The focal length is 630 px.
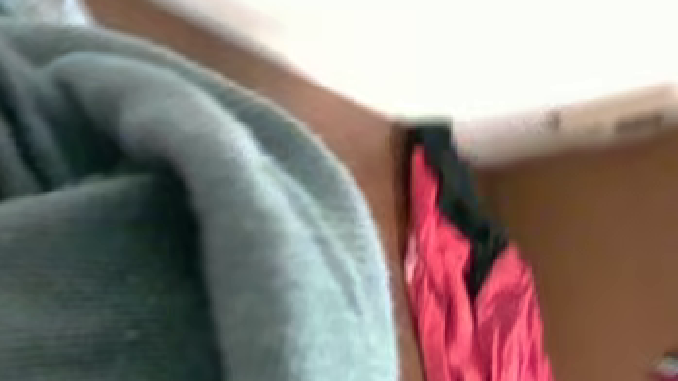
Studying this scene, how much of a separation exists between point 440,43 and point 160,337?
46.3cm

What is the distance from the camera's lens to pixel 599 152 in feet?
3.12

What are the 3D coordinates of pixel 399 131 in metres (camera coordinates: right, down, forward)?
(0.064, -0.063, 0.694)

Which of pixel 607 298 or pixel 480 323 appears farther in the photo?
pixel 607 298

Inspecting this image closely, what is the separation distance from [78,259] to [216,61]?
1.194ft

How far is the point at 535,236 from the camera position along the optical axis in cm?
98.5

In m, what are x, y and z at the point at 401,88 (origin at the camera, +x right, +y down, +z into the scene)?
(0.056, -0.093, 0.599)

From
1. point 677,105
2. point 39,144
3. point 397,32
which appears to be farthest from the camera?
point 677,105

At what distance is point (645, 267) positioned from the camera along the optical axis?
0.90 meters

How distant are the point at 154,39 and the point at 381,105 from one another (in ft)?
0.99

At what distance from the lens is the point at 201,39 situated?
1.360ft

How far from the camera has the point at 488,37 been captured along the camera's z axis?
0.51m

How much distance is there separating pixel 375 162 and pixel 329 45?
17.2 centimetres

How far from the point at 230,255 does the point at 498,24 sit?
454 millimetres

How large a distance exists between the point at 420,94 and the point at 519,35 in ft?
0.41

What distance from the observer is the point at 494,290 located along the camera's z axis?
2.242ft

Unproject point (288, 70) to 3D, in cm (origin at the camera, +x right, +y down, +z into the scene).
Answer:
(-4.1, -9.4, 50.9)

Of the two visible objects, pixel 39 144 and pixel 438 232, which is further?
pixel 438 232

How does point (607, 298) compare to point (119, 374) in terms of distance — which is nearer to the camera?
point (119, 374)

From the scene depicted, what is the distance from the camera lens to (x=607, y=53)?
58.6cm

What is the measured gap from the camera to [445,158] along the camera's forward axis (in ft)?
2.30

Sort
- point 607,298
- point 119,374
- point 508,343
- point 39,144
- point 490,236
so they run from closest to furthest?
point 119,374, point 39,144, point 508,343, point 490,236, point 607,298

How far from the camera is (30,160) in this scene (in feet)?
0.31
